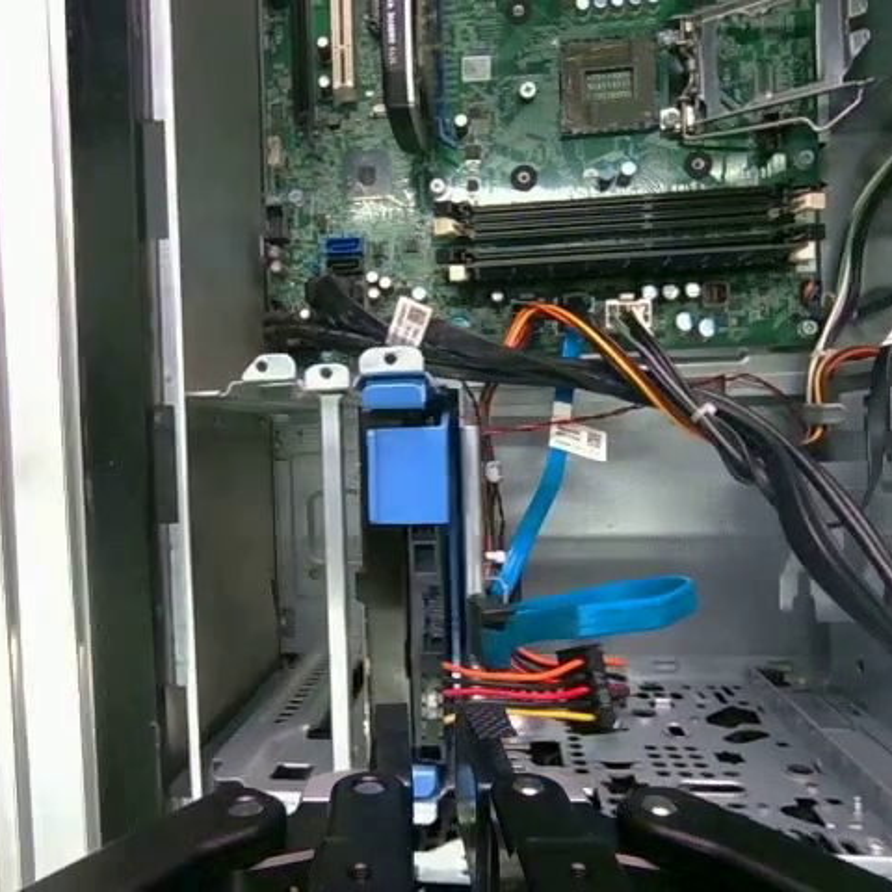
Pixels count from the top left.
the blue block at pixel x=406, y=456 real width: 2.2 cm
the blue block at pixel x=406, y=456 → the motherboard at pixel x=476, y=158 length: 19.5 cm
